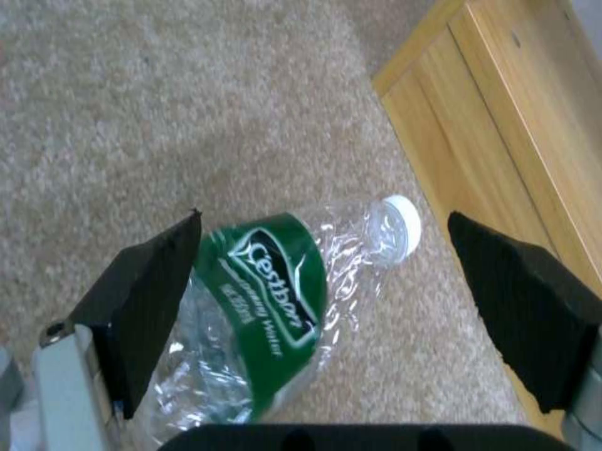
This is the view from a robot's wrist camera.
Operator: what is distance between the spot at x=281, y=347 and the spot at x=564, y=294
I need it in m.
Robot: ~0.091 m
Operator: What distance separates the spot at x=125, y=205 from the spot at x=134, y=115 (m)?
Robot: ~0.041 m
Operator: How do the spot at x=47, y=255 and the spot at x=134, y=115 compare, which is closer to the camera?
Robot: The spot at x=47, y=255
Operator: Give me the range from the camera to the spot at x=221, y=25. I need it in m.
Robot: ~0.216 m
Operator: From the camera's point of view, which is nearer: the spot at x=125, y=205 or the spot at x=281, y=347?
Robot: The spot at x=281, y=347
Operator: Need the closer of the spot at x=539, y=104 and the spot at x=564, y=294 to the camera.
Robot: The spot at x=564, y=294
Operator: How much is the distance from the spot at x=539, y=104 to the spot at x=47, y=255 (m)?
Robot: ~0.333 m
